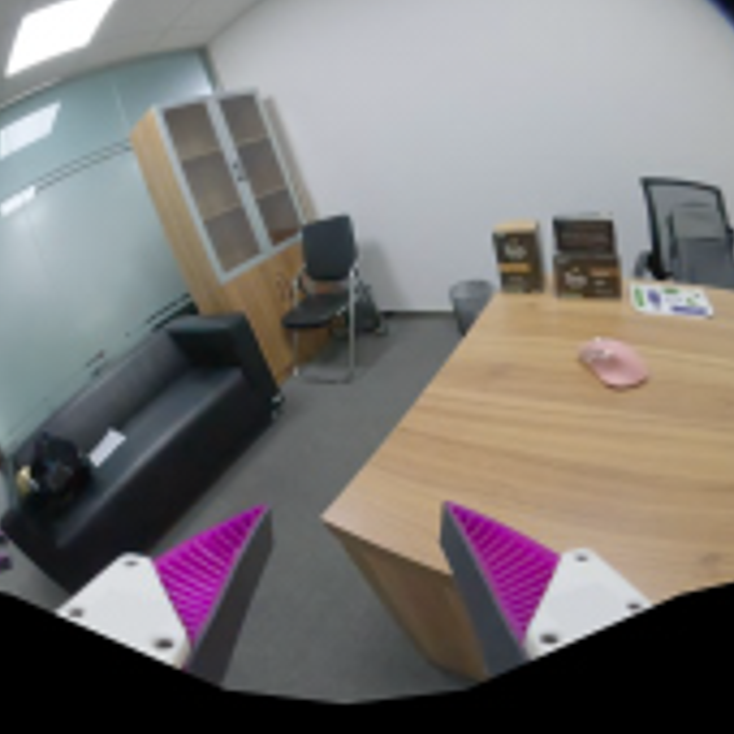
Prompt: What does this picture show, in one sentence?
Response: It shows an office with a wooden desk, a black couch, a tall cupboard and some chairs, seen from behind a gripper with two magenta-and-grey fingers.

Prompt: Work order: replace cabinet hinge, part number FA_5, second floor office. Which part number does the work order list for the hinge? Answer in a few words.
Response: Part number FA_5

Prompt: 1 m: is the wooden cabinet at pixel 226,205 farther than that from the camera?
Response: Yes.

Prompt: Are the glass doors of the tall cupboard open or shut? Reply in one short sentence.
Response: The glass doors are shut.

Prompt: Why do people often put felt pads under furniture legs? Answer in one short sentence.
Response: Felt pads help keep the floor from getting scratched.

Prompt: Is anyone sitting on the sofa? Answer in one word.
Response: No

